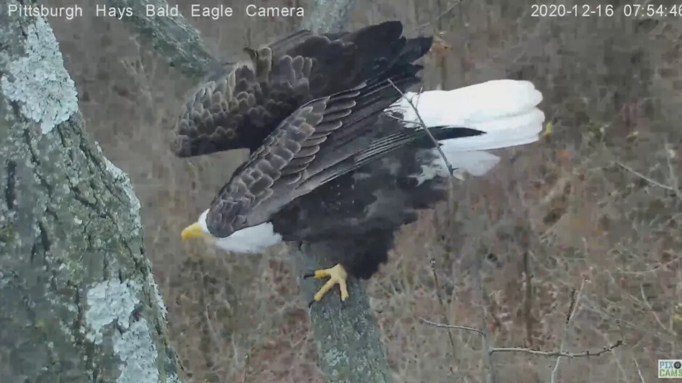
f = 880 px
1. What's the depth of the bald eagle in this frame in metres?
1.68 m
